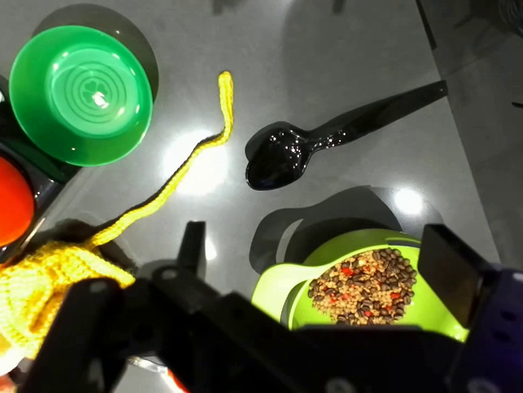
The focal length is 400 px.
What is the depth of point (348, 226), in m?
0.463
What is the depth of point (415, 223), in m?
0.469
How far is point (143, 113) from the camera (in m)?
0.369
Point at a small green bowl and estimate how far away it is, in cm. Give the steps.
Position in the image: (80, 90)
Edge pixels: (34, 142), (127, 49)
Apparent size = √((127 − 34)² + (142 − 49)²) = 132 px
Real size ≈ 11.5 cm
Distance = focal length × real size ÷ apparent size = 400 × 11.5 ÷ 132 = 34.8 cm
